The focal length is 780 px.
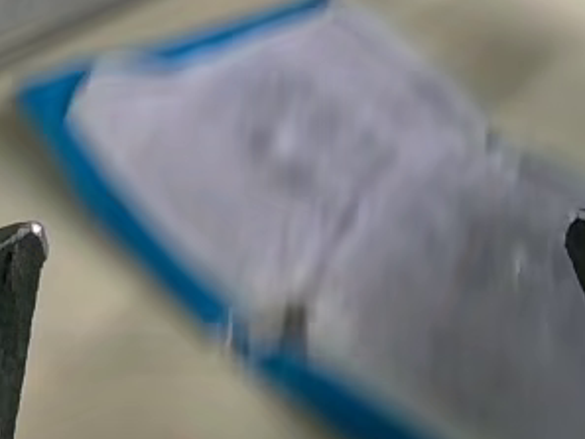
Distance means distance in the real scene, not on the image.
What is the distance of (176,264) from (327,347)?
0.042m

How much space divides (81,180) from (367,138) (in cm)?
11.5

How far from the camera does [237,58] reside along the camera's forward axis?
26.7 centimetres

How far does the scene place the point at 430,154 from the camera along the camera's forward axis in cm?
28.0

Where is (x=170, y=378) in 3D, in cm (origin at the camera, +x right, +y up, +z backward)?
(-2.6, -3.4, -16.8)

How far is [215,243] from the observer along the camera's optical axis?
19.9 centimetres

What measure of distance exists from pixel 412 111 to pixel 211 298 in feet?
0.470

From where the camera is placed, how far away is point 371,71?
0.307 metres

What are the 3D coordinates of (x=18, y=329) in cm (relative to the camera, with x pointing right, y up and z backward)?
(-3.3, -1.3, -9.1)

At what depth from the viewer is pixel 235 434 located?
0.165 metres

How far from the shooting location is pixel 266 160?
23.6 cm

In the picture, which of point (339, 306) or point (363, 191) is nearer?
point (339, 306)

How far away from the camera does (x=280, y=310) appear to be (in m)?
0.193

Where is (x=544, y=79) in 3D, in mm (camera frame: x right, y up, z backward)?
(129, 72, -401)

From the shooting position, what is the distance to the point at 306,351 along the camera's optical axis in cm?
18.6

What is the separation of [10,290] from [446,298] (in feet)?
0.501

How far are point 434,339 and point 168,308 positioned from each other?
0.234ft

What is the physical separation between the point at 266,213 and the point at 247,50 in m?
0.081

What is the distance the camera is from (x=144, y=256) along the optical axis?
0.611ft
